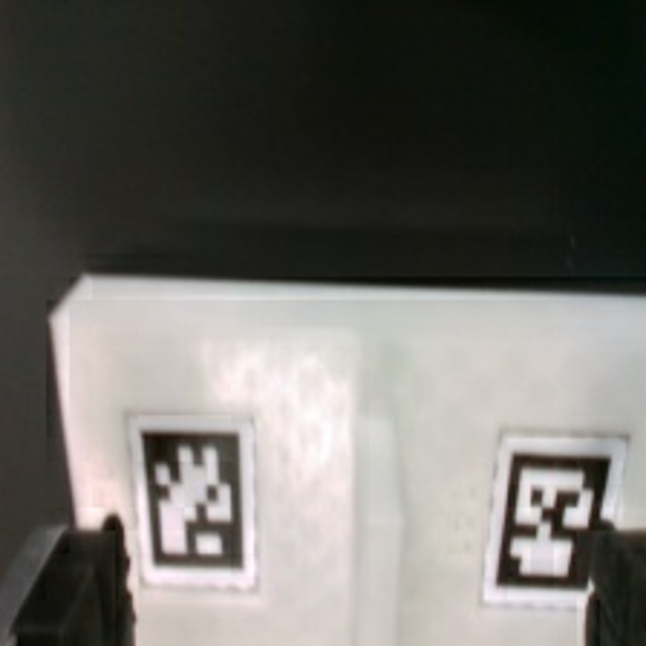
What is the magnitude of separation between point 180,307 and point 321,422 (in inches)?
1.20

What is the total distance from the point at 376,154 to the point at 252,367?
0.034 m

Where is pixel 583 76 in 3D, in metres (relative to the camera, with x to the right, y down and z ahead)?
(0.049, -0.026, 0.087)

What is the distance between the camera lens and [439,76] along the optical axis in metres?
0.088

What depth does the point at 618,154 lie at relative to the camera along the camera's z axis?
0.297 feet

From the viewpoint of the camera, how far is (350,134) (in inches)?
3.58

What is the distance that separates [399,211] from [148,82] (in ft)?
0.170

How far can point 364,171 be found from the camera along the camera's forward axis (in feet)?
0.303

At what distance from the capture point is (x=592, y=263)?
0.096 m

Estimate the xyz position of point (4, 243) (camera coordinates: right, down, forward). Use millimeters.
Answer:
(-69, -9, 98)

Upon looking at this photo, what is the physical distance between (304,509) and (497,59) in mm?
63

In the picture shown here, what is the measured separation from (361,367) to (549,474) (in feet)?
0.135

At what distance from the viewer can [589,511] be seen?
0.096 m

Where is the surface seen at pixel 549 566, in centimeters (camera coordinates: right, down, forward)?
(4.8, 3.0, 9.9)

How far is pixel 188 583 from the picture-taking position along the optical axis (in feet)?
0.328

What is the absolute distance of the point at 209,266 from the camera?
9.8cm

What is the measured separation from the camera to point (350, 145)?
9.1cm

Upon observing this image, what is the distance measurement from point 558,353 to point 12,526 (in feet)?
0.424
